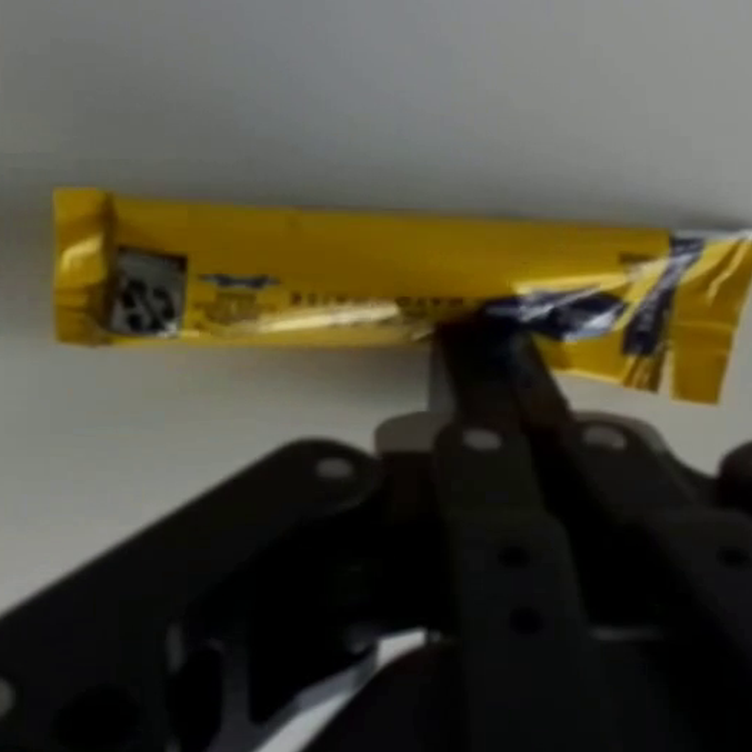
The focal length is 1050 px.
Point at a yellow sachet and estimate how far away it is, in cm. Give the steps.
Location: (181, 272)
Edge pixels: (54, 273), (737, 317)
Size in the image = √((737 - 54)² + (317 - 273)²) = 684 px
Physical size ≈ 10.6 cm
Depth = focal length · physical size / size in the image = 1050 · 10.6 / 684 = 16.3 cm
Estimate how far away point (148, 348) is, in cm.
17.5
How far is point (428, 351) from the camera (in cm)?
17.2
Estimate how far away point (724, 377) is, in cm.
16.8
